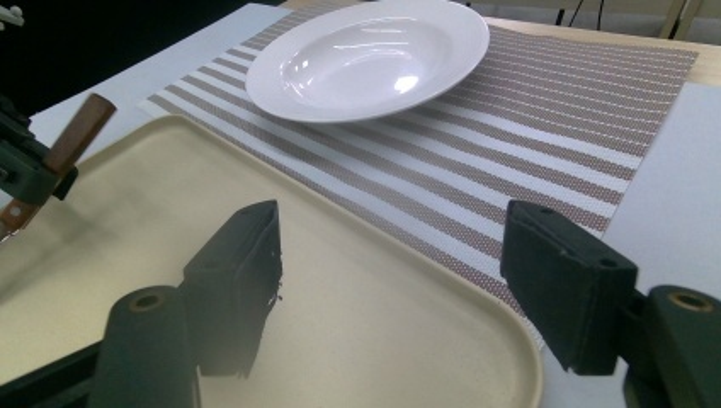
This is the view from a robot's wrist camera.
**Question:** Could you tell me how far apart point (62,160) and point (152,153) really are? (in centimetres) No need to be exact. Tell me briefly.
**Answer:** Looks like 10 cm.

**Question:** Verify: point (567,340) has smaller depth from the camera than the plate at (366,55). Answer yes or no.
**Answer:** yes

**Question:** Which is at less depth: point (597,277) or the handle at (80,131)? Answer in a sentence.
**Answer:** Point (597,277) is closer.

**Question:** does point (152,153) sit closer to the lens than point (701,279) does
Answer yes or no.
**Answer:** no

**Question:** Which is closest to the camera between point (334,301) and point (449,41)? Tell me briefly.
**Answer:** Point (334,301), I think.

**Question:** Report the depth value at point (62,160). (in centimetres) No need to be exact. Answer in a sentence.
**Answer:** That's 23 cm.

**Question:** Using depth, how far is point (701,279) from the plate at (366,55)? (in centimetres) No need to be exact. Answer in a sentence.
**Answer:** The distance is about 31 cm.

**Question:** Length of the straight line joining point (567,340) and the handle at (80,131)? (in centimetres) No need to be exact. Tell me briefly.
**Answer:** Roughly 27 cm in a straight line.

